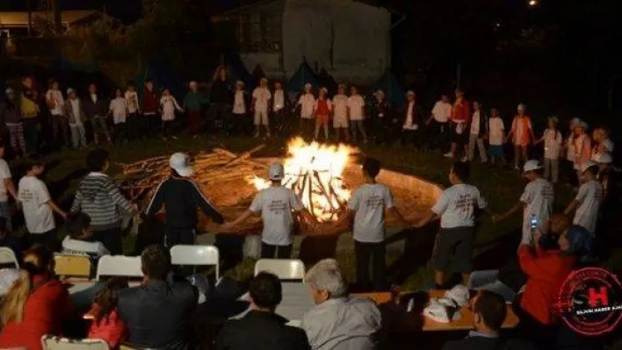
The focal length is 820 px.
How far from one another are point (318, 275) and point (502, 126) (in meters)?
12.6

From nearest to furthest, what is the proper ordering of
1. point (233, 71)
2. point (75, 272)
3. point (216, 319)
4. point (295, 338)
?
point (295, 338)
point (216, 319)
point (75, 272)
point (233, 71)

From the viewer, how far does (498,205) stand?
49.9 ft

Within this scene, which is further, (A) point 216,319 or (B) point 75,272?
(B) point 75,272

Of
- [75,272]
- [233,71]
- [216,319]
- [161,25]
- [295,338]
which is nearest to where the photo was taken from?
[295,338]

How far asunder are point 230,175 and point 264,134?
5.54 m

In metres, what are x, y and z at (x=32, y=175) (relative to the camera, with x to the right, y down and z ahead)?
(-3.71, 0.00, 10.97)

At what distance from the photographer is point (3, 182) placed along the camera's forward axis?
12.4 meters

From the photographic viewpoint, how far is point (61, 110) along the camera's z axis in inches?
790

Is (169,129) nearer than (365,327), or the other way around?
(365,327)

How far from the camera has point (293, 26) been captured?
116 feet

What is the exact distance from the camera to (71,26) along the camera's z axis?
1874 inches

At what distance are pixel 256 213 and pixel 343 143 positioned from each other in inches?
429

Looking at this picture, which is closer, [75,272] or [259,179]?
[75,272]

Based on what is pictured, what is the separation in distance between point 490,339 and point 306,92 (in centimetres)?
1645

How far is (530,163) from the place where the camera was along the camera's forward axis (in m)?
10.5

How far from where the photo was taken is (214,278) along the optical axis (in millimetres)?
9969

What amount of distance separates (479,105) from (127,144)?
882 cm

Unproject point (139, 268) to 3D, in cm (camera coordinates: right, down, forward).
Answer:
(-184, 101, 882)

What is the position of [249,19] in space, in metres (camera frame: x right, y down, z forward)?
(-2.71, -6.81, 36.12)

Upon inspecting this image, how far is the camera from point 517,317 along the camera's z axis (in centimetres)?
768

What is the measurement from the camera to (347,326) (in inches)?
251

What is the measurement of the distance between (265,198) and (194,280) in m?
2.05
